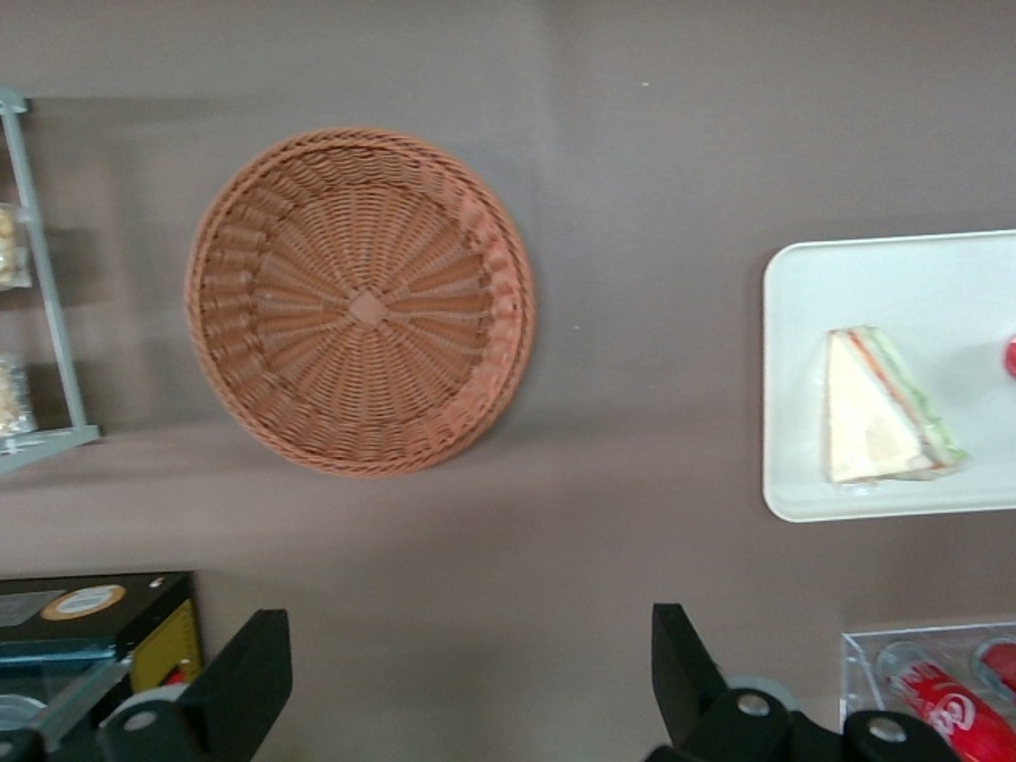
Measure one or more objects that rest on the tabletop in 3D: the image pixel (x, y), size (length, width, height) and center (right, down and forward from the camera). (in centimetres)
1. round wicker basket: [361, 302], [28.5, 28.4, 5.7], [-12.7, -6.4, 55.1] cm

